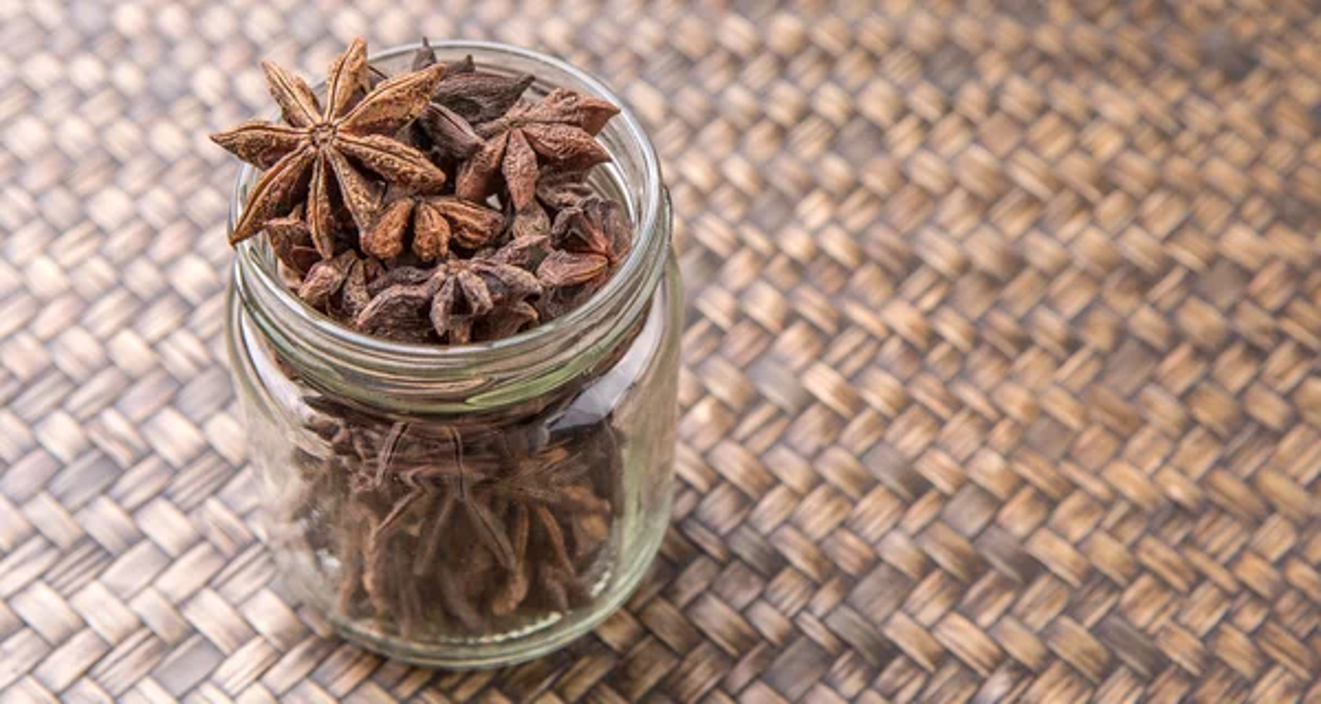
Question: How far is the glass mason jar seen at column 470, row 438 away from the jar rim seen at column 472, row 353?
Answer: I get 2.0 cm.

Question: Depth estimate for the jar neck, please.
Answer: About 29.8 cm from the camera.

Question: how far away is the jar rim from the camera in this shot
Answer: 29.7 cm, roughly.

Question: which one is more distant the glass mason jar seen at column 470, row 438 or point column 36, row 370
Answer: Point column 36, row 370 lies farther out.

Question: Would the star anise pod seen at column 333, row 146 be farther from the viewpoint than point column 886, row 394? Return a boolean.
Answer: false

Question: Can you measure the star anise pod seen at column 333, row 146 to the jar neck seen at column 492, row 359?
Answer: About 3.3 cm, straight-line.

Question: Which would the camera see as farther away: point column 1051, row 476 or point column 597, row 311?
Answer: It would be point column 1051, row 476.

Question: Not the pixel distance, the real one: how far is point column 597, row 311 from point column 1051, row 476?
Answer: I get 9.8 cm.

